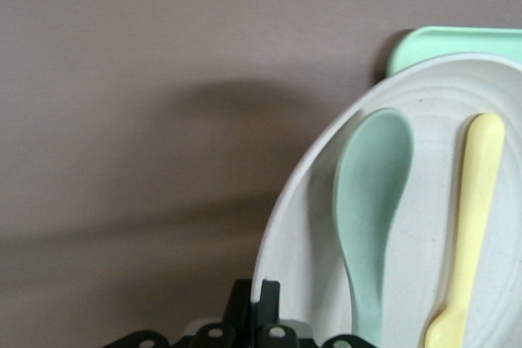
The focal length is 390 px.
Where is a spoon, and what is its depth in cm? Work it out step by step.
Pixel: (374, 161)
Edge pixels: (351, 297), (383, 108)
Size in the image = √((383 - 351)² + (297 - 108)²) = 192 px
Real size ≈ 7.8 cm
Depth = focal length · real size / size in the image = 390 · 7.8 / 192 = 15.8 cm
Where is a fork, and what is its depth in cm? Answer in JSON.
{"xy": [485, 136], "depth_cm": 18.4}
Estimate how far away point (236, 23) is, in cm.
24.4
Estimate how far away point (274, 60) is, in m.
0.258
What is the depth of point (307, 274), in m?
0.165
